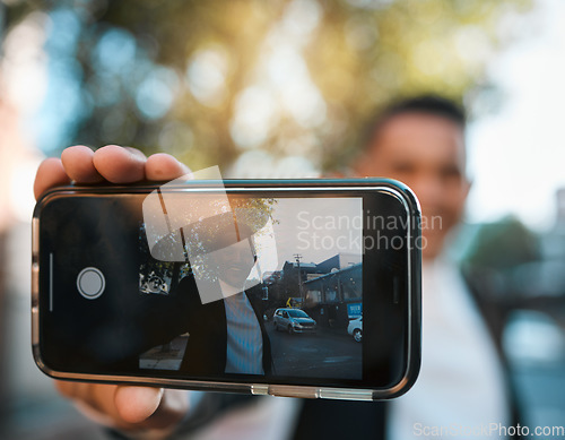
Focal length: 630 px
So how long's the smartphone located at 232,287?
(a) 143 mm
(b) 221 mm
(c) 342 mm
a

Looking at the smartphone located at 232,287, how wide is it?
(a) 77 mm
(b) 39 mm
a

Estimate how far from the lens the smartphone located at 232,287 is.
(a) 145 mm
(b) 374 mm
(c) 233 mm
c

